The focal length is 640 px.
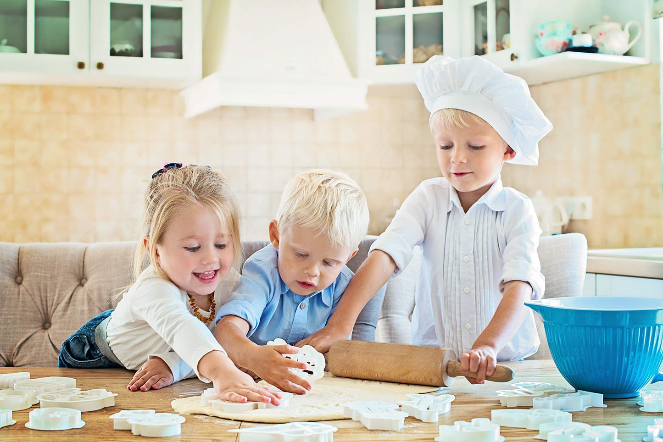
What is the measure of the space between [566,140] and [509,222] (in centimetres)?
182

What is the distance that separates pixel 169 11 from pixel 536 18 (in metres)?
1.54

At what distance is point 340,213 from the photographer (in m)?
1.14

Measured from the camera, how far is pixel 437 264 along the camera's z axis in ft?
4.42

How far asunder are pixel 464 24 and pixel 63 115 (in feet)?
6.11

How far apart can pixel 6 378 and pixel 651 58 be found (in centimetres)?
250

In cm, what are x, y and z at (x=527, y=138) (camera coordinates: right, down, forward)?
(39, -17, 128)

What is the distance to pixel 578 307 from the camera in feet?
2.89

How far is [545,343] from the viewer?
154 centimetres

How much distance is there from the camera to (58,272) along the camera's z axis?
62.2 inches

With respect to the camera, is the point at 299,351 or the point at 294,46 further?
the point at 294,46

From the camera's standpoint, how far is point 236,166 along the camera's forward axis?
122 inches

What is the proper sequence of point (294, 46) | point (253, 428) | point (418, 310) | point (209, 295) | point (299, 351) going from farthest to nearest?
1. point (294, 46)
2. point (418, 310)
3. point (209, 295)
4. point (299, 351)
5. point (253, 428)

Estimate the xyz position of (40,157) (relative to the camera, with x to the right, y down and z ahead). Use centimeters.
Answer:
(-132, -29, 288)

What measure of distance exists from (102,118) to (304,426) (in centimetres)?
259

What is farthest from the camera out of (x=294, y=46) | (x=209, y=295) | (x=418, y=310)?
(x=294, y=46)

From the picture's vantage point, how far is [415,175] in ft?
11.0

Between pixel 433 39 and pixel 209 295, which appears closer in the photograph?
pixel 209 295

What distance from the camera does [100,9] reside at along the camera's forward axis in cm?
264

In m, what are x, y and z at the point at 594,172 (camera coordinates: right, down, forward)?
(1.13, -0.21, 2.74)

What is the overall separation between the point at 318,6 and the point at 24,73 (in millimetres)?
1275

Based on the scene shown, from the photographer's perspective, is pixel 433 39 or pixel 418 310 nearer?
pixel 418 310

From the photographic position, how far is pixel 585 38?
246cm
